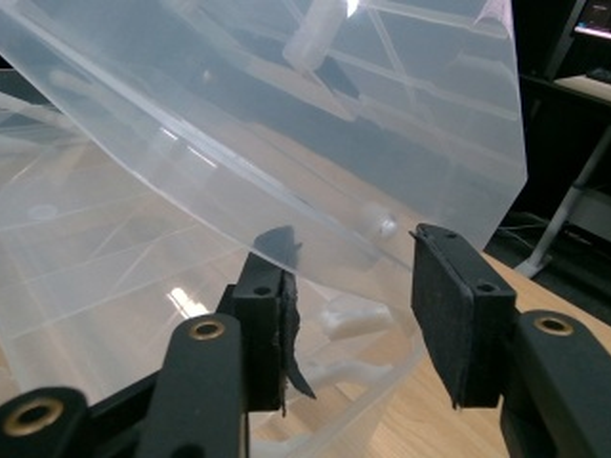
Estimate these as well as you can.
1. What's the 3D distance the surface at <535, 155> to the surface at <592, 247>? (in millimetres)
That's roughly 471 millimetres.
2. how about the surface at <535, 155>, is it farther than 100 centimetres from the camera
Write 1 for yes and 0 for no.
1
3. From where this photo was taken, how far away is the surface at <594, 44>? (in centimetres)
Depth: 127.4 centimetres.
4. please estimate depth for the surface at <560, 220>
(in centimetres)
That's 148.2 centimetres.
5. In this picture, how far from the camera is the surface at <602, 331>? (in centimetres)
Approximately 39.0 centimetres.
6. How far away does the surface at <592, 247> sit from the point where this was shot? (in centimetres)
Around 175.2 centimetres.
